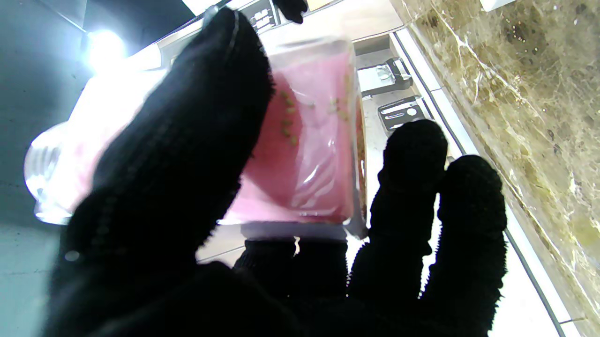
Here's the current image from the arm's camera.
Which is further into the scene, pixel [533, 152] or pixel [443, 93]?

pixel [443, 93]

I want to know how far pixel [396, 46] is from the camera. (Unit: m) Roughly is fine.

0.67 m

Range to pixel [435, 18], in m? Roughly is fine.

0.42 m

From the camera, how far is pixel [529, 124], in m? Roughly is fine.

0.30 m

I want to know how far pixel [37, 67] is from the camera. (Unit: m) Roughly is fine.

1.35 m

